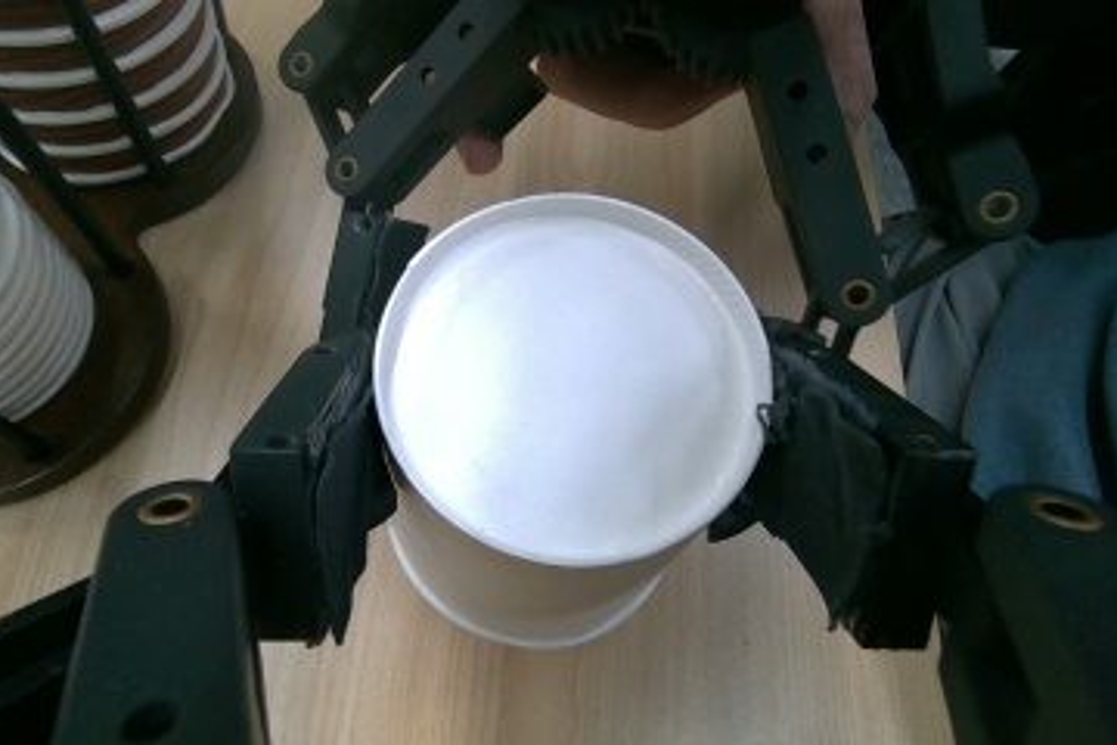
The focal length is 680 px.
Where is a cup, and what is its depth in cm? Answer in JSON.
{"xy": [569, 420], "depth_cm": 8.4}
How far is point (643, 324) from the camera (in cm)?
9.0
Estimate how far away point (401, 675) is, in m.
0.19
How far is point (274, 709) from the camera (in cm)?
18.8
